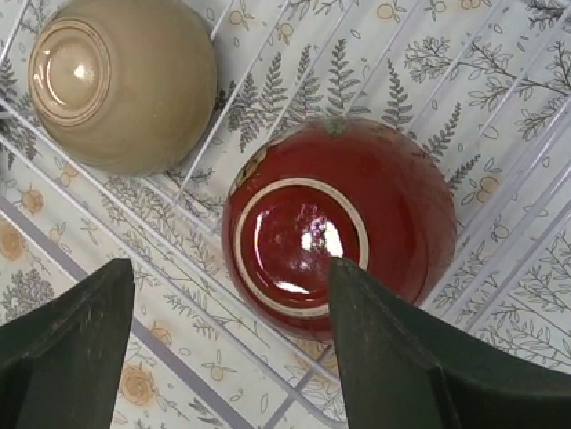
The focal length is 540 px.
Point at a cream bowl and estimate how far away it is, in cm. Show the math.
Location: (122, 73)
Endpoints: (28, 80), (217, 80)
Span in the image = 217 - 28 = 189 px
Real span ~ 9.6 cm
Depth = focal length * real span / span in the image = 540 * 9.6 / 189 = 27.4 cm
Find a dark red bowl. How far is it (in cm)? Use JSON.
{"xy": [344, 228], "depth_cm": 21.8}
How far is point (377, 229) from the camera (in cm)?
21.7
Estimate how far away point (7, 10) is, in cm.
40.2
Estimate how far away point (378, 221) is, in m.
0.218
